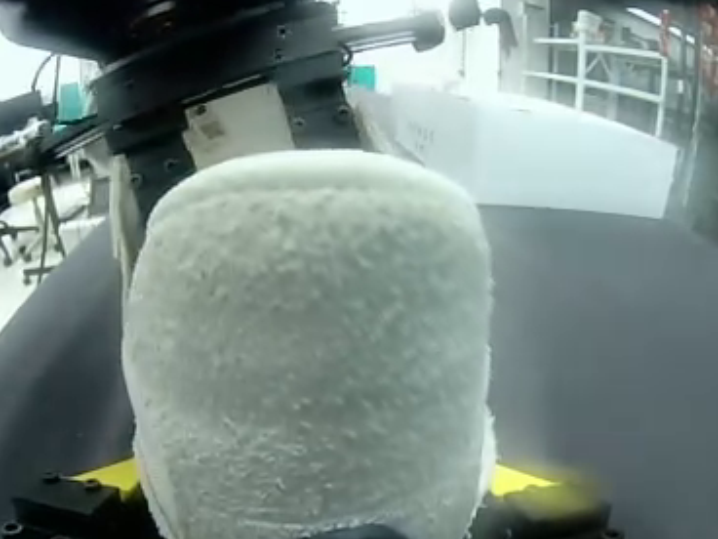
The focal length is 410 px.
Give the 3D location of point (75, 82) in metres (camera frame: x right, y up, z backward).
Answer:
(-1.396, 1.004, -1.577)

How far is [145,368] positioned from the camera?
5.8 centimetres

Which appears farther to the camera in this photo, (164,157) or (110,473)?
(164,157)

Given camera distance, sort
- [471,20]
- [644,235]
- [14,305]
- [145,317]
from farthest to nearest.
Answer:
1. [471,20]
2. [14,305]
3. [644,235]
4. [145,317]

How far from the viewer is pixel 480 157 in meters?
0.374

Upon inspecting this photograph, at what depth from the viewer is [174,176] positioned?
12.4 centimetres

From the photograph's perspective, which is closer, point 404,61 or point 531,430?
point 531,430

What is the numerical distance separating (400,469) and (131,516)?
5.8 centimetres

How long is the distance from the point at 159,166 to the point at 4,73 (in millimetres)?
4830

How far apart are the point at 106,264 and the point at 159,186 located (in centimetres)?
19.9

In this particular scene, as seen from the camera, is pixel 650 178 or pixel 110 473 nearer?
pixel 110 473

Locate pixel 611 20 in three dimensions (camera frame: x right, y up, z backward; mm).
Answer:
(2606, 2575, -3028)

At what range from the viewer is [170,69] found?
0.352 feet

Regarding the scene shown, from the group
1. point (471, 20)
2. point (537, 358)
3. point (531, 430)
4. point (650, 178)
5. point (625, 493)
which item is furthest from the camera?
point (471, 20)

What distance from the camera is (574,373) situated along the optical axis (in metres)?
0.178

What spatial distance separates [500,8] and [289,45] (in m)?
5.184

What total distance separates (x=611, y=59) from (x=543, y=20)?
4.406 feet

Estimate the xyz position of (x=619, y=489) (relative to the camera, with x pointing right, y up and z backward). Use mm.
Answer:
(103, -79, -118)

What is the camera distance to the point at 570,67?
366.5cm

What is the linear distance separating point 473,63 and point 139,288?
5.092 meters

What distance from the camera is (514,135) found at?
1.197ft

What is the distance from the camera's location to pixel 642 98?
2777 millimetres

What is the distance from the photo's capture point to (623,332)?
0.209m
